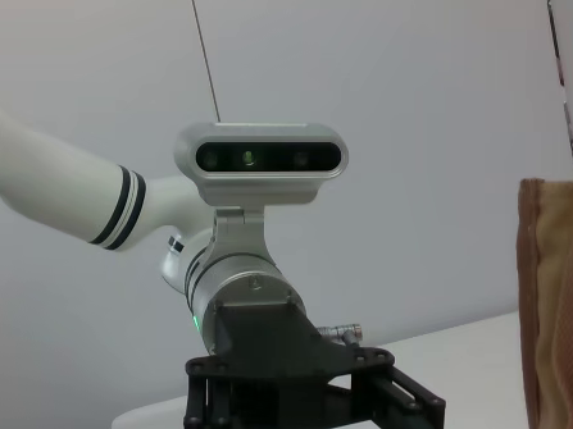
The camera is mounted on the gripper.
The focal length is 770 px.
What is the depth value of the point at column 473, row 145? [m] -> Depth: 0.918 m.
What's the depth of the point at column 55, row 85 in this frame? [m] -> Roughly 0.835 m from the viewpoint.
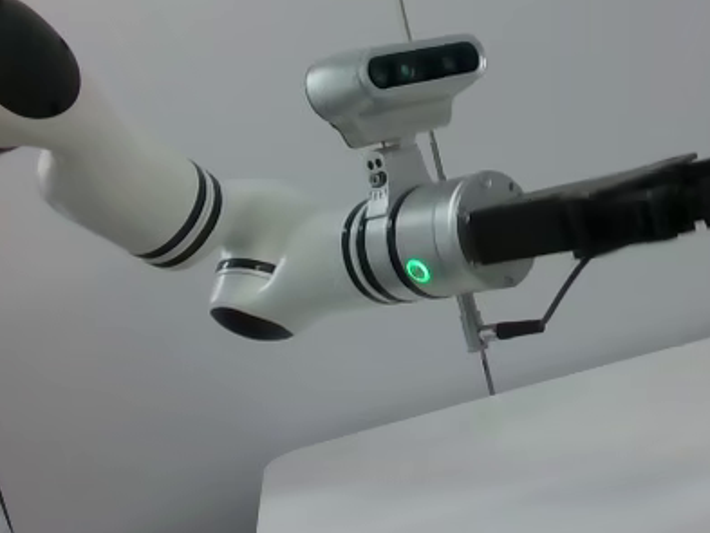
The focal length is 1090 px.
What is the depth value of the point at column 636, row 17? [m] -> Depth: 0.859 m.
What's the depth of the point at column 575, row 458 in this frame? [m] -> Roughly 0.711 m from the viewpoint.
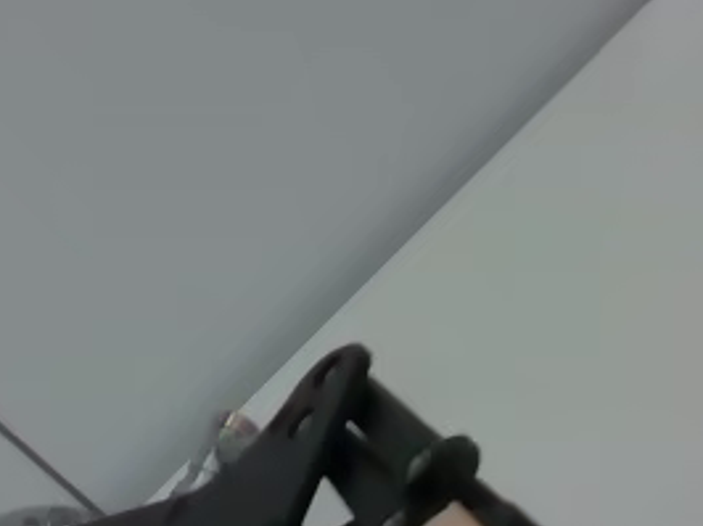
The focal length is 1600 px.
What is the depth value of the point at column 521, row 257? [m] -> Depth: 0.725 m.
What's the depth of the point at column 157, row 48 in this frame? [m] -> Roughly 0.749 m from the viewpoint.
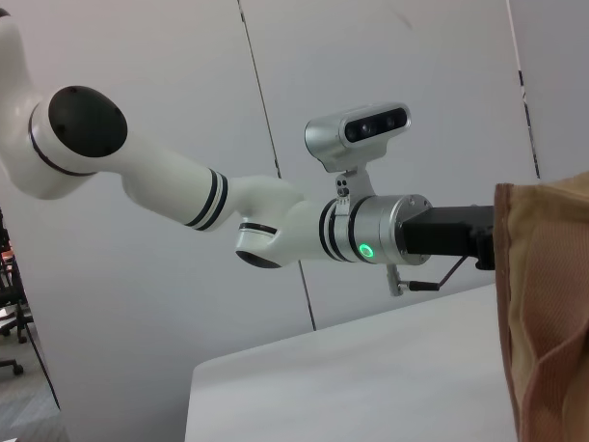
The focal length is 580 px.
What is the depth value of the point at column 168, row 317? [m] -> Depth: 0.870 m.
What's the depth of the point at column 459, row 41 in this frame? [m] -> Roughly 0.881 m from the viewpoint.
